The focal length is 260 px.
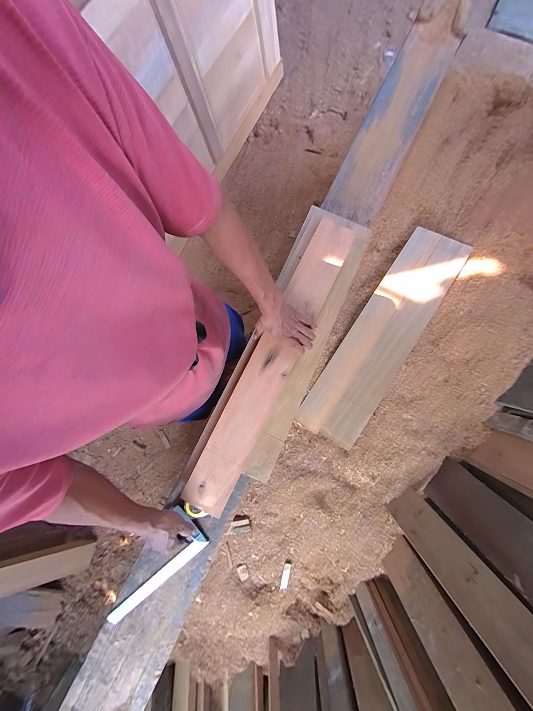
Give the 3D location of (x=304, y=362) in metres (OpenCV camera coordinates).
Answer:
(0.106, 0.018, 0.724)

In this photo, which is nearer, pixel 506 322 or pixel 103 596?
pixel 506 322

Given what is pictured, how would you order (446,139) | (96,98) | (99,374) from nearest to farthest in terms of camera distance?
1. (96,98)
2. (99,374)
3. (446,139)

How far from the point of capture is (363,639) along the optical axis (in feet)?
2.486

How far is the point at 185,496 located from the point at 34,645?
1262mm

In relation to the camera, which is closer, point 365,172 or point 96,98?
point 96,98

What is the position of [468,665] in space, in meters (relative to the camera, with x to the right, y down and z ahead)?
(0.425, 0.654, 0.545)

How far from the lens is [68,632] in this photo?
1056 mm

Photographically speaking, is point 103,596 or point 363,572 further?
point 103,596

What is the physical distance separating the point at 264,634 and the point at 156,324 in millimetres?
1139

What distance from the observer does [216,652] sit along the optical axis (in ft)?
3.270

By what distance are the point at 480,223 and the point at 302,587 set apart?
1.410 m

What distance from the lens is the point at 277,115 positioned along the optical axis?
5.434 ft

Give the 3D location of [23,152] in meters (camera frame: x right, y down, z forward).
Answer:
(-0.150, -0.125, 0.159)

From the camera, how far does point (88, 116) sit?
179mm

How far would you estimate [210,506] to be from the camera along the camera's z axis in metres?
0.598

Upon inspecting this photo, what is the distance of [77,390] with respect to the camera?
23.4 cm

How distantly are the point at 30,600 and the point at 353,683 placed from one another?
122.1 cm

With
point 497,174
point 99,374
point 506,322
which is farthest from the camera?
point 497,174

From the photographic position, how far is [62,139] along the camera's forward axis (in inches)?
6.83

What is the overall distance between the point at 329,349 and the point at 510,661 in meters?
0.752

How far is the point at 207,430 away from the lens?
653mm

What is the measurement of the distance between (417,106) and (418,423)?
1.069 meters
